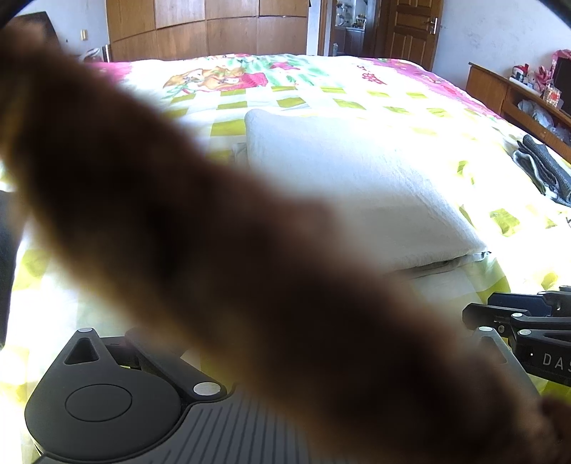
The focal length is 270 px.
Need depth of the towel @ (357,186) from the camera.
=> 9.4 in.
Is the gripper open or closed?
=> It looks open.
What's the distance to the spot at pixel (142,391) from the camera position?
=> 2.1 in.
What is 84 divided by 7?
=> 12
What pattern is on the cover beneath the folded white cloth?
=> It has yellow-green checks on white, with pink and green designs towards the far end.
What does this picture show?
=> A bed with a colourful patterned cover and a folded white cloth on it, seen past black gripper parts and a blurry brown furry shape that crosses the view.
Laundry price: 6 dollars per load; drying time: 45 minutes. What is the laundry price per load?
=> 6 dollars
